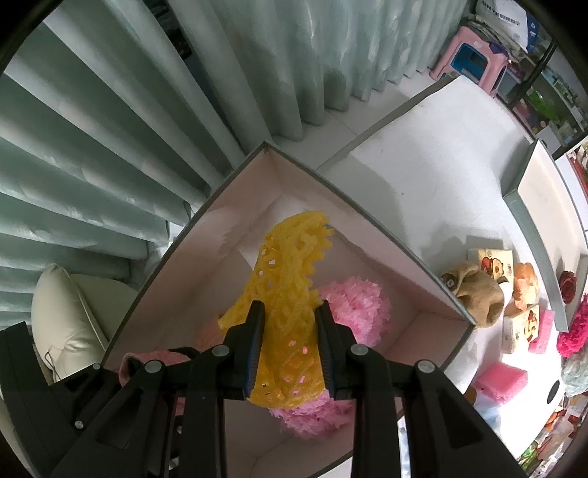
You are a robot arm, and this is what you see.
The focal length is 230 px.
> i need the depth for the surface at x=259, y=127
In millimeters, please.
Around 623mm
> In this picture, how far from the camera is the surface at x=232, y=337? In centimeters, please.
Around 8.7cm
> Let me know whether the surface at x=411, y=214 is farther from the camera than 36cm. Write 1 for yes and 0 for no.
0
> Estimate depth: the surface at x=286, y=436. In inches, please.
Around 8.3in
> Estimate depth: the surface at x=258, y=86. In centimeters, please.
Around 51.4cm
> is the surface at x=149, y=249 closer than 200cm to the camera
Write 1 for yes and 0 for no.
1
